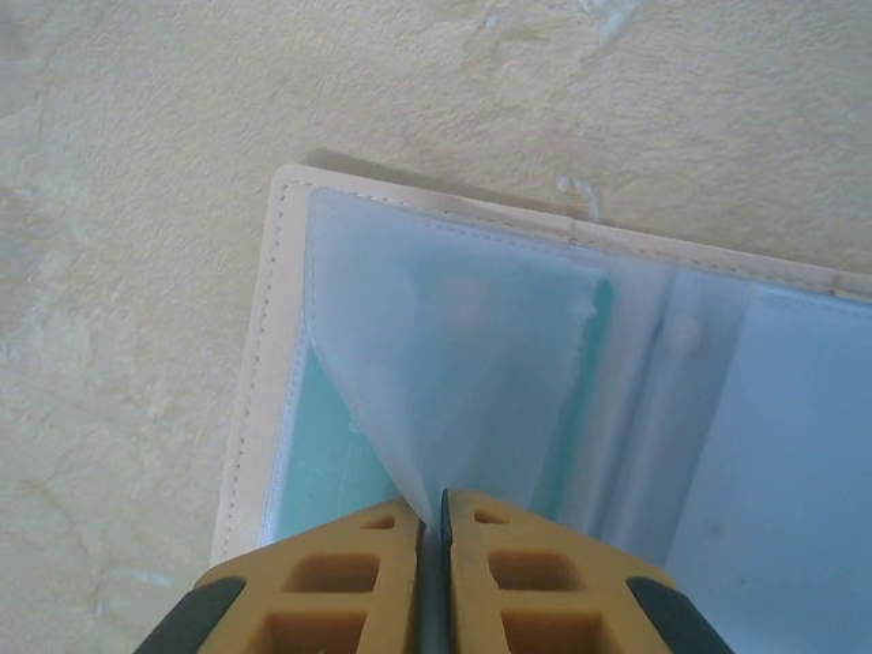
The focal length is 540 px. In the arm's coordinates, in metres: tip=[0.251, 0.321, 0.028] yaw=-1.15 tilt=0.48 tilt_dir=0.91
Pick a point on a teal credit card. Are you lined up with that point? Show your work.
Teal credit card: pixel (316, 470)
Going straight down, the gripper lands at: (447, 500)
Error right in the image ≈ -0.028 m
Error up in the image ≈ 0.003 m
Image right, in the arm's axes = (cos(yaw), sin(yaw)) = (cos(-1.15), sin(-1.15)) = (0.408, -0.913)
Image up, in the arm's axes = (-sin(yaw), cos(yaw)) = (0.913, 0.408)
Move = error right × image right + error up × image up = -0.028 × (0.408, -0.913) + 0.003 × (0.913, 0.408) = (-0.009, 0.027) m
New position = tip + move = (0.251, 0.321) + (-0.009, 0.027) = (0.242, 0.348) m
Distance to move = √((-0.009)² + 0.027²) = 0.028 m
Lined up (within 0.02 m)? 0.028 ≥ 0.02, so no
